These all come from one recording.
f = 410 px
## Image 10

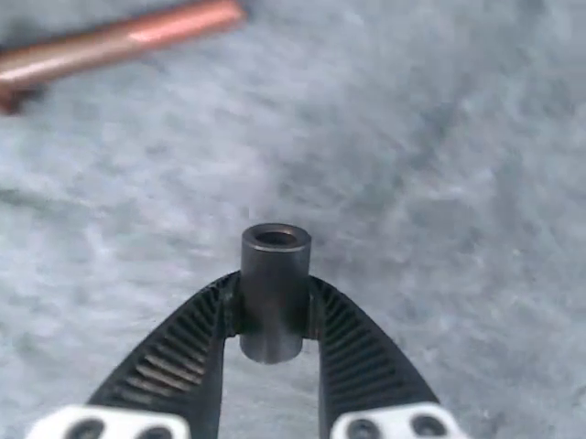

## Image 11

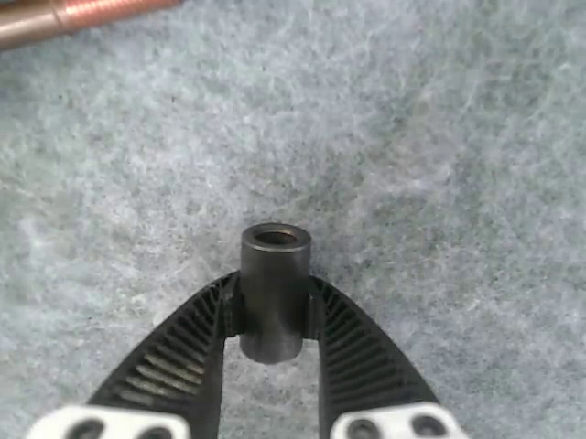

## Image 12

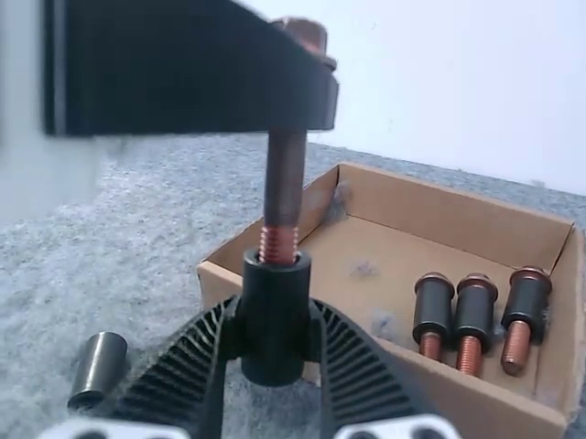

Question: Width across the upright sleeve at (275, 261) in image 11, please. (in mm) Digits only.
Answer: 18

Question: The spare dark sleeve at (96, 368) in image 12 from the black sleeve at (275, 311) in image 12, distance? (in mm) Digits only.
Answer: 115

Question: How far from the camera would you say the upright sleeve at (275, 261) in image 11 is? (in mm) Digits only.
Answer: 106

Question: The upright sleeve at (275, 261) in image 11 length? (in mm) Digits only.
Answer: 40

